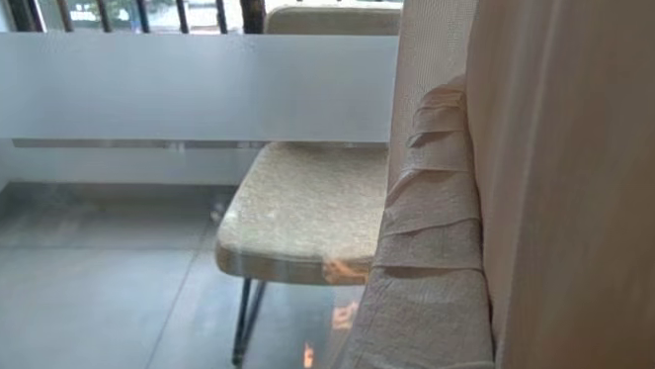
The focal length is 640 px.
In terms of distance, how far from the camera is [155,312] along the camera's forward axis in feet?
6.141

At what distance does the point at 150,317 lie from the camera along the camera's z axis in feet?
6.108

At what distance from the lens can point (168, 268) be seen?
1.986m

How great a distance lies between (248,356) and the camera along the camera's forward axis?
1.712m

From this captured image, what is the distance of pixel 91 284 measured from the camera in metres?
1.968

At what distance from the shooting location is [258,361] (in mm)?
1698
